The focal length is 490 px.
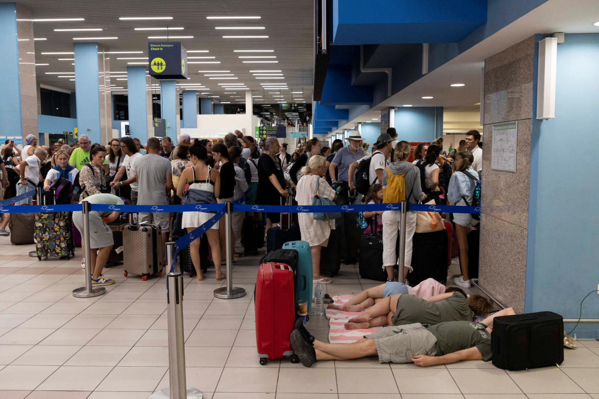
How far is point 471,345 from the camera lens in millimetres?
3867

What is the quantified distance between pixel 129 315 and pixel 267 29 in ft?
35.3

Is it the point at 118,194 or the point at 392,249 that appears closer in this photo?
the point at 392,249

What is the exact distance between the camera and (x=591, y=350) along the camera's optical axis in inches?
160

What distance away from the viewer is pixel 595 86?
13.3ft

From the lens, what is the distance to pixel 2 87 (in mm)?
10945

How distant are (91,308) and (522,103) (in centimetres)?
463

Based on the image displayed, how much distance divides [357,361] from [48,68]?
23150 mm

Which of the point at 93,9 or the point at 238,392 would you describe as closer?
the point at 238,392

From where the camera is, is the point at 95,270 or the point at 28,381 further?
the point at 95,270

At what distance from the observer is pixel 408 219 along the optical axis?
564cm

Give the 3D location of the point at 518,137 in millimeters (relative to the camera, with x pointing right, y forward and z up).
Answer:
(1943, 4387, 549)

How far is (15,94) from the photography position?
10953mm

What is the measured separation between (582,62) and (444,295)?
7.48ft

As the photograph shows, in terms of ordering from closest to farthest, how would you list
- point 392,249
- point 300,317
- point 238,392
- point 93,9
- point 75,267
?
point 238,392 < point 300,317 < point 392,249 < point 75,267 < point 93,9

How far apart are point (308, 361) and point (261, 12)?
10.2 meters

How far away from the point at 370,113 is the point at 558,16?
1038 cm

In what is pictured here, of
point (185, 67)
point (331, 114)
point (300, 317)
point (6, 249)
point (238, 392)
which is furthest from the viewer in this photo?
point (331, 114)

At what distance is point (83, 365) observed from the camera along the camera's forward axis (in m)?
3.77

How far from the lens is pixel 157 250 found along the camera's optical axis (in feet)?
20.7

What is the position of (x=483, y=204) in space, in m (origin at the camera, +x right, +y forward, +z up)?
(1.99, 5.35, -0.05)

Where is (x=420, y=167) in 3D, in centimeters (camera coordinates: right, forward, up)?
(183, 748, 48)

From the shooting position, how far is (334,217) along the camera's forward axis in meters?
6.04
